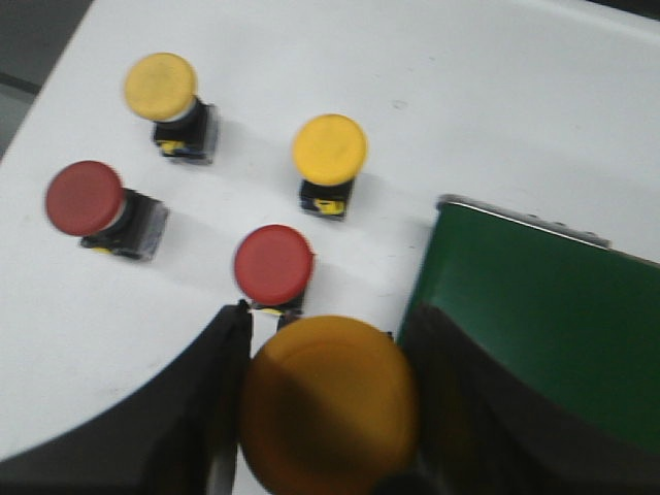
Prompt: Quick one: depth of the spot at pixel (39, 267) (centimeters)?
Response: 31.5

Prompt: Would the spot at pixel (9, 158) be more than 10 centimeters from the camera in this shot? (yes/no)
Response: Yes

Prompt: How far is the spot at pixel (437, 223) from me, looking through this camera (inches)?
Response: 10.0

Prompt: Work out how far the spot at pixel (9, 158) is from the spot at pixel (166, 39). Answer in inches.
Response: 5.1

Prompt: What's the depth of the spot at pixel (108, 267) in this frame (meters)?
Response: 0.314

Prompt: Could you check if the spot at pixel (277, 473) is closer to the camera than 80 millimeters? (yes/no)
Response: No

